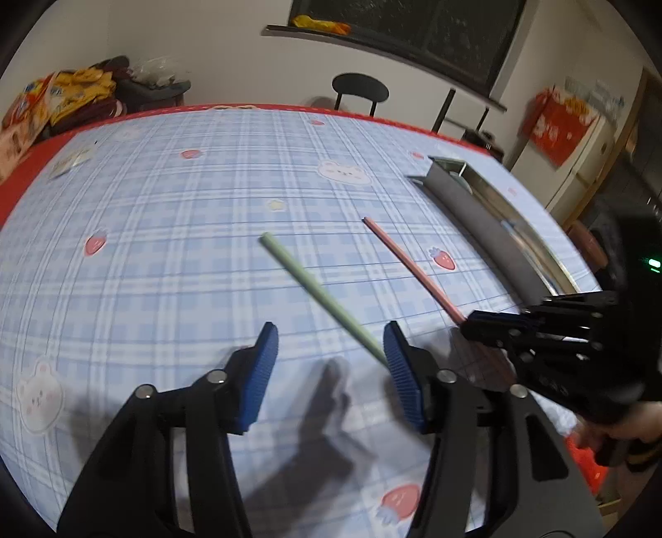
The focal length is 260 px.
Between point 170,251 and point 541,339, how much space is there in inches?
10.22

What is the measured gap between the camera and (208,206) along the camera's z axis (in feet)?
0.667

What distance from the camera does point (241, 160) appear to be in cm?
26.2

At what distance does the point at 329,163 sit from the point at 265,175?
0.284 feet

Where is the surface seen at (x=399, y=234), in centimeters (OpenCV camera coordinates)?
(6.6, -3.0, 23.7)

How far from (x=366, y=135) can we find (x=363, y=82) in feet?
2.347

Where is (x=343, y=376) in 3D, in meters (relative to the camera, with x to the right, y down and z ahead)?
(0.007, 0.065, 0.140)

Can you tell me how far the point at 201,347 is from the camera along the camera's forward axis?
0.130 metres

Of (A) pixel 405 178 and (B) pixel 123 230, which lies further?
(A) pixel 405 178

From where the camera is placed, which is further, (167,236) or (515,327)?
(167,236)

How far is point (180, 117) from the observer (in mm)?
323

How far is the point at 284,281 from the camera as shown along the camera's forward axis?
17.4 centimetres

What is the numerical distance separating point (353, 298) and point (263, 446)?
0.375 ft

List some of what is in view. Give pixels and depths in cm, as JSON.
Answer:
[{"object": "black chair", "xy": [360, 89], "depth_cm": 88.3}, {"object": "green chopstick", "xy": [315, 290], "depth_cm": 17.5}]

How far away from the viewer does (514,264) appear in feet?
0.736

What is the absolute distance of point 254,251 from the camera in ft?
0.605

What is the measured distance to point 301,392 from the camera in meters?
0.129

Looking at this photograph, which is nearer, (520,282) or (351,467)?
(351,467)
